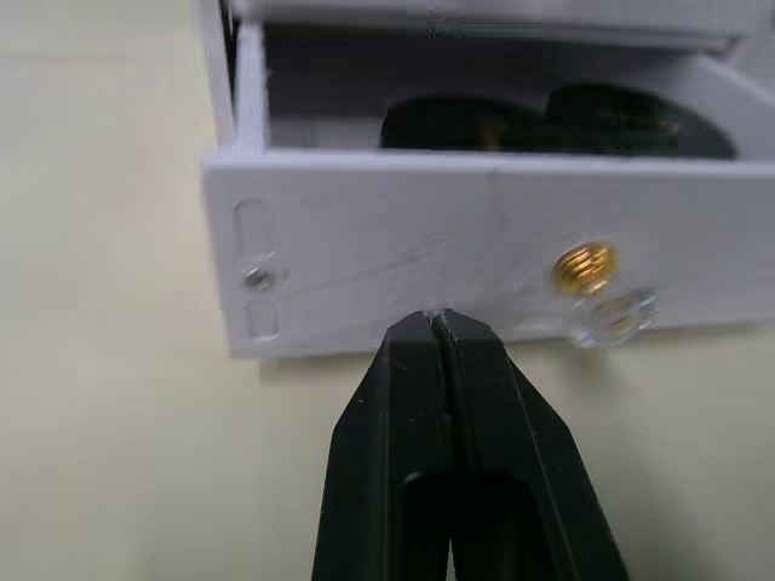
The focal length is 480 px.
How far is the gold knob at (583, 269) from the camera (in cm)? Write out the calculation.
Real size ≈ 1.2 cm
Edges: (570, 294), (599, 241)
Size in the image = √((599 - 570)² + (294 - 241)²) = 60 px
Depth = focal length × real size / size in the image = 480 × 1.2 / 60 = 9.6 cm
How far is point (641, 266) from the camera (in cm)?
9.8
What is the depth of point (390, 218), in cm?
8.2
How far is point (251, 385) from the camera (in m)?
0.118
